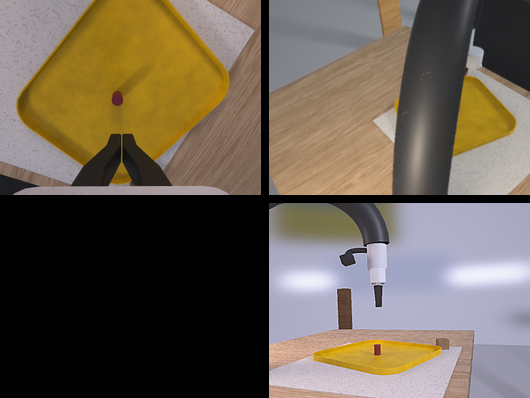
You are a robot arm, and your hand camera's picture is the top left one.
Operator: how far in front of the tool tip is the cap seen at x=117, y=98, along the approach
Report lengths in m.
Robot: around 0.106 meters
